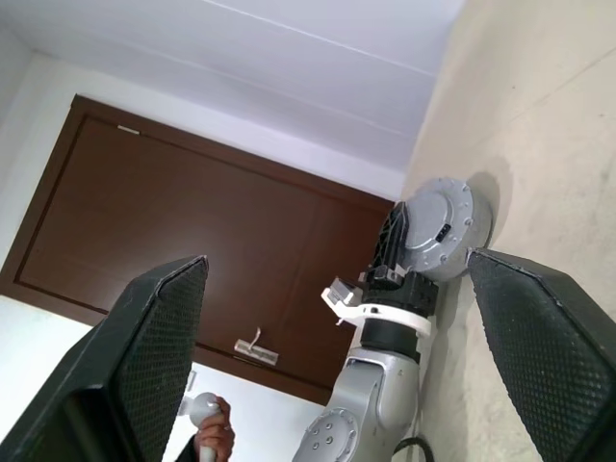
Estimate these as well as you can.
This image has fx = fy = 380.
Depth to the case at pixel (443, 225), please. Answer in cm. 30.8 cm
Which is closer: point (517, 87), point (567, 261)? Point (567, 261)
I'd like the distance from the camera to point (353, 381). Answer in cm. 29.3 cm
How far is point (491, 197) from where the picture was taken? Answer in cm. 32.8 cm
